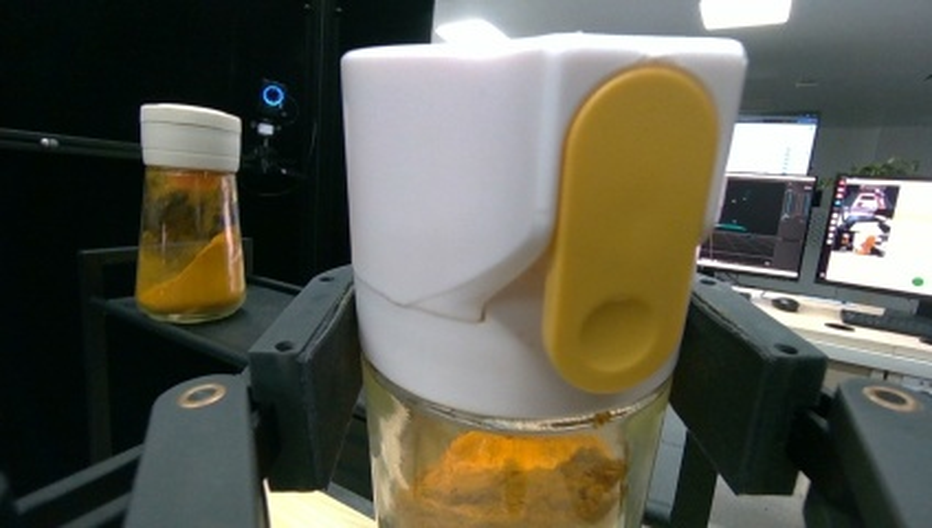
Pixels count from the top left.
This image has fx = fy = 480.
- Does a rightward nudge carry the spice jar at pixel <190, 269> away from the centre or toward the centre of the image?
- Toward the centre
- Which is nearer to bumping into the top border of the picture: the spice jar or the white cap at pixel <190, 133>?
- The white cap
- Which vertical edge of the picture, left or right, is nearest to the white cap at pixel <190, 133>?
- Left
